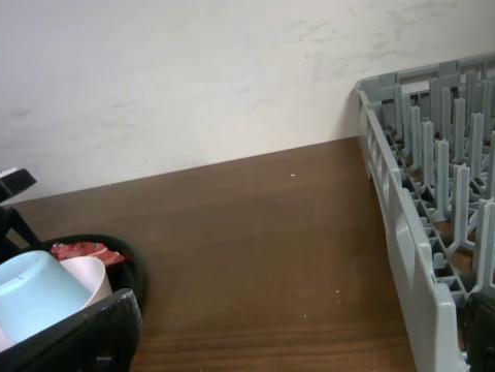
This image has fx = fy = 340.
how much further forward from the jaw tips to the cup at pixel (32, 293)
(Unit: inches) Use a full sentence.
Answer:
Along the gripper's pointing direction, the cup at pixel (32, 293) lies ahead of the fingertips by 6.1 inches.
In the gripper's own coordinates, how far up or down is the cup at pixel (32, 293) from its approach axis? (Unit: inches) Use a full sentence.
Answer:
The up/down offset of the cup at pixel (32, 293) from the tool axis, in the gripper frame, is 5.5 inches down.
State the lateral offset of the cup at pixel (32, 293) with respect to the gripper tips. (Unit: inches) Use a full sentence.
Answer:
For the fingers to line up with the cup at pixel (32, 293), the hand should shift 9.3 inches to the left.
